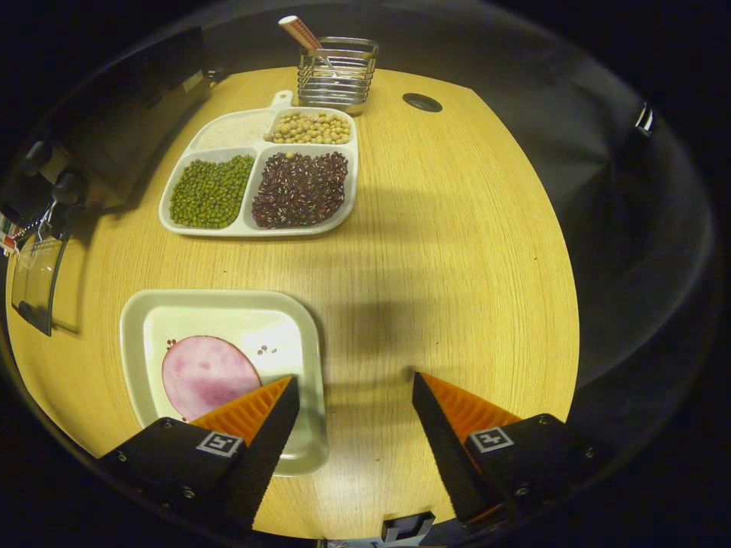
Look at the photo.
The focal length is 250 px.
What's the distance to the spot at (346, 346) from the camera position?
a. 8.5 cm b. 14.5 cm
b. 14.5 cm
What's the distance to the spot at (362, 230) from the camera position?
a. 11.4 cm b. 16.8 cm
b. 16.8 cm
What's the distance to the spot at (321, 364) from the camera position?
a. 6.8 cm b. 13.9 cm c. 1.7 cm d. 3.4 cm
b. 13.9 cm
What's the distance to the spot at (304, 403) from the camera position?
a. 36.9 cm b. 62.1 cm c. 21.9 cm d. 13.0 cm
d. 13.0 cm
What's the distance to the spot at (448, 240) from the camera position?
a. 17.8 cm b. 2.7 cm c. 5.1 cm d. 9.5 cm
a. 17.8 cm
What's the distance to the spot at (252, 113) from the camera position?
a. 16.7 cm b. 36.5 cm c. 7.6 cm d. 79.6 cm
a. 16.7 cm
